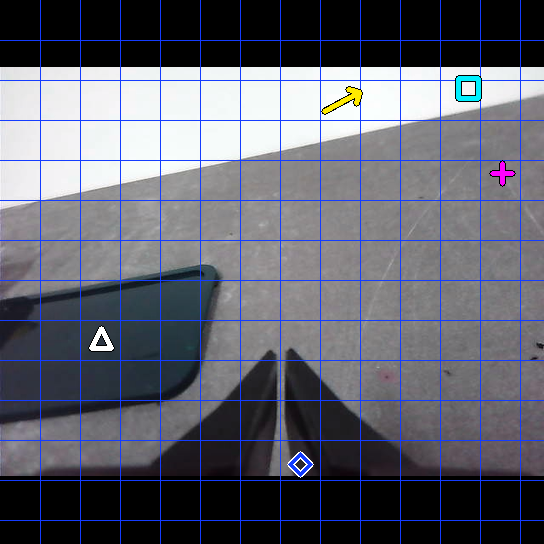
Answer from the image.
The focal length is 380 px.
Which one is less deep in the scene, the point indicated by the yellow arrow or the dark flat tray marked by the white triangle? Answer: The dark flat tray marked by the white triangle
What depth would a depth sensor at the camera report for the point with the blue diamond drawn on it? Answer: Around 96 mm
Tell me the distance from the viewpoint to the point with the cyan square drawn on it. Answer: Around 618 mm
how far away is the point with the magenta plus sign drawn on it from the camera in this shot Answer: Around 441 mm
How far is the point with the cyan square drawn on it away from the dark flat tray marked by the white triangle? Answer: Around 644 mm
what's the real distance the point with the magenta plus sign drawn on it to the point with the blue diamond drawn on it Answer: Around 455 mm
